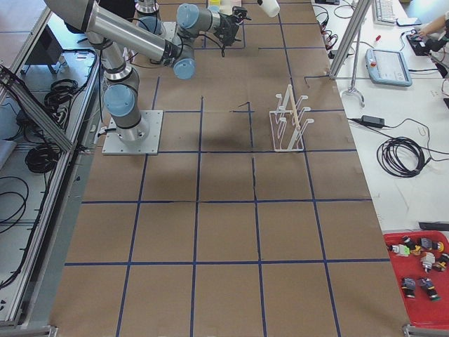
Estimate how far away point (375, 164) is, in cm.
122.4
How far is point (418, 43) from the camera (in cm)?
161.4
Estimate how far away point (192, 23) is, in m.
0.901
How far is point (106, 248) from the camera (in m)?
0.972
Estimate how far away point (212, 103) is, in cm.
132.3
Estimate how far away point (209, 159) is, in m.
1.161
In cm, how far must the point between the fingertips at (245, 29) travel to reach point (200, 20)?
27.2
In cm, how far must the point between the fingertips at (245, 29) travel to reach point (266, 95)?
35.4
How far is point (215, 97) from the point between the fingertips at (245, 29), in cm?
35.8
